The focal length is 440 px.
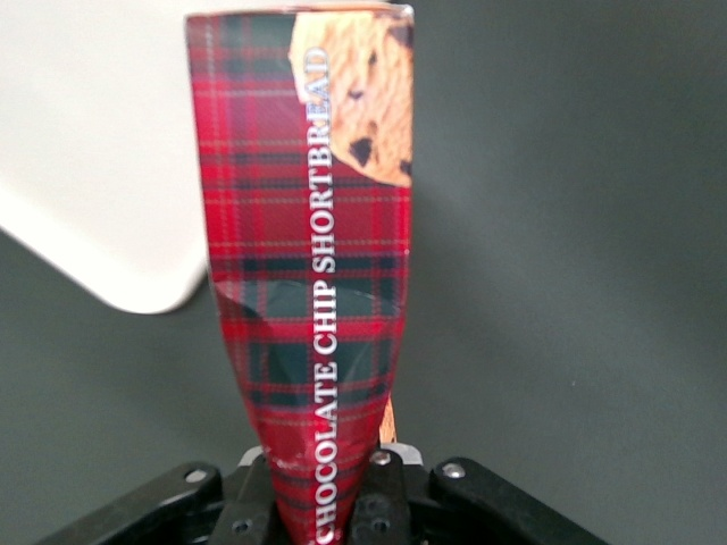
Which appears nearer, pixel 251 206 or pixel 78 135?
pixel 251 206

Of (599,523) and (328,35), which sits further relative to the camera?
(599,523)

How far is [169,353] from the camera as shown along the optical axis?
9.13 inches

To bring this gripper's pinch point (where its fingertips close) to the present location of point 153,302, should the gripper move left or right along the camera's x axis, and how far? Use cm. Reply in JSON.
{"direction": "left", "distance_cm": 9.8}

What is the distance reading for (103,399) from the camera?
238 millimetres

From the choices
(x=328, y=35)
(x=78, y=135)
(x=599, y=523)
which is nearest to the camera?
(x=328, y=35)

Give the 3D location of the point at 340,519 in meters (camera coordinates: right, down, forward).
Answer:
(-0.006, 0.051, 0.093)

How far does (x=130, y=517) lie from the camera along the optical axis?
94 mm

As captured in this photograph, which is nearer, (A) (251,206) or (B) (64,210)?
(A) (251,206)

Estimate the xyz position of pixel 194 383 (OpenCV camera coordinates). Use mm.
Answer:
(-92, 56, 234)

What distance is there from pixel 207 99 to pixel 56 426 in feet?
0.81

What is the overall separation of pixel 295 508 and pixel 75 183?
0.667 feet

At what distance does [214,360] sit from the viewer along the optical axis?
0.23 m

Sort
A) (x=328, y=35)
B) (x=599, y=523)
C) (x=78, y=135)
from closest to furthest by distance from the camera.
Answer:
(x=328, y=35) → (x=78, y=135) → (x=599, y=523)

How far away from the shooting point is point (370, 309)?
8.1cm

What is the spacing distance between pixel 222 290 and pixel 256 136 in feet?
0.09

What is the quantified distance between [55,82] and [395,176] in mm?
215

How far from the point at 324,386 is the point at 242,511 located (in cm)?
3.2

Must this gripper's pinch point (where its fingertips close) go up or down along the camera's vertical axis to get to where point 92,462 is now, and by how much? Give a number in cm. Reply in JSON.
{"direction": "down", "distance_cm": 5.1}

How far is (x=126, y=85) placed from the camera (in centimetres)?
20.7

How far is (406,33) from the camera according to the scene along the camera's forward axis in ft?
0.23

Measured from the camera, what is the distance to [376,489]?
3.83 inches

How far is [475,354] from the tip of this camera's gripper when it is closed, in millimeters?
92

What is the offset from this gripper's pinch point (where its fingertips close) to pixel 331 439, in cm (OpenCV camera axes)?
(0.5, -2.1, -7.7)

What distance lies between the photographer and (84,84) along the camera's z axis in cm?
20.8

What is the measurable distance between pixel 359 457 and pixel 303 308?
0.03 metres

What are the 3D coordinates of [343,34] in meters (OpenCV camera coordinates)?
(-0.004, -0.039, 0.070)
